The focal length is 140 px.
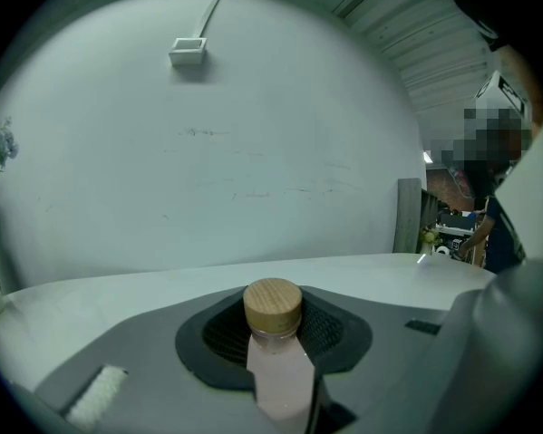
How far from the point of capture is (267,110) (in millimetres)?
306

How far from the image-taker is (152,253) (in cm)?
23.8

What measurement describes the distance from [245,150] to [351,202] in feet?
1.264

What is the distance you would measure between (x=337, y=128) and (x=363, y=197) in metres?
0.275

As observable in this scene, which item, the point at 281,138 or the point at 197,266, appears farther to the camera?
the point at 281,138

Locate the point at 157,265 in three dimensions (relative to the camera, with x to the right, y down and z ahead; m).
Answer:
(-0.257, 0.107, 0.243)

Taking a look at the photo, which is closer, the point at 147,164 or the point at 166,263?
the point at 147,164

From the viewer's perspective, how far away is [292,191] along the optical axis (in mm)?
354

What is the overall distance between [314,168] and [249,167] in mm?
186

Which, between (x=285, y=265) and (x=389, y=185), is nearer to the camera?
(x=285, y=265)

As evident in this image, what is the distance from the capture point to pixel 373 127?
18.65 inches

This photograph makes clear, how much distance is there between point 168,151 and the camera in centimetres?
23.3

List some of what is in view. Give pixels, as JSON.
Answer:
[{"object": "round wooden cap", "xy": [273, 306]}]

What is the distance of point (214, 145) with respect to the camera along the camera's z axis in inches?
10.66

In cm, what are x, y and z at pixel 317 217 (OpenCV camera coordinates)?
(13.7, 0.2, 39.3)

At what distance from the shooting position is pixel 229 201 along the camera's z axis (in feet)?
0.975

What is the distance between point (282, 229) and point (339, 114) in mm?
455

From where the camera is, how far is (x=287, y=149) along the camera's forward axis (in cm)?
33.8
